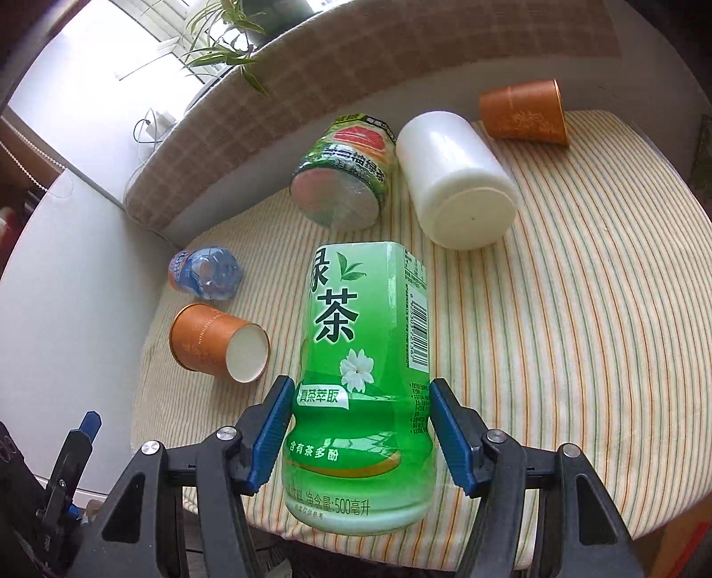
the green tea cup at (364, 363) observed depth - 9.5 cm
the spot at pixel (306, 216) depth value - 24.4 cm
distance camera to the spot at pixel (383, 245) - 11.4 cm
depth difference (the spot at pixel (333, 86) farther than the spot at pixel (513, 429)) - 13.3 cm
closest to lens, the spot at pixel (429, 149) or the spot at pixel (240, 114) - The spot at pixel (429, 149)
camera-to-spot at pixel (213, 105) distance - 26.6 cm
